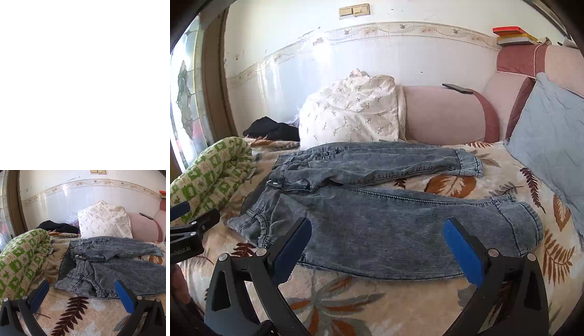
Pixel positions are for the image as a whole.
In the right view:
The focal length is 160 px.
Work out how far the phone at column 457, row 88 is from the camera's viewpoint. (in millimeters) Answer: 590 millimeters from the camera.
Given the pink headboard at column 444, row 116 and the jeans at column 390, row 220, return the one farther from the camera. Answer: the pink headboard
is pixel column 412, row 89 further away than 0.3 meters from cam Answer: yes
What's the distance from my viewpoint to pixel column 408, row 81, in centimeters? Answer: It's about 72.7 centimeters away.
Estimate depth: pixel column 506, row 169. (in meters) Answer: Somewhere near 0.367 meters.
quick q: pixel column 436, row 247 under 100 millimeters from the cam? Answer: no
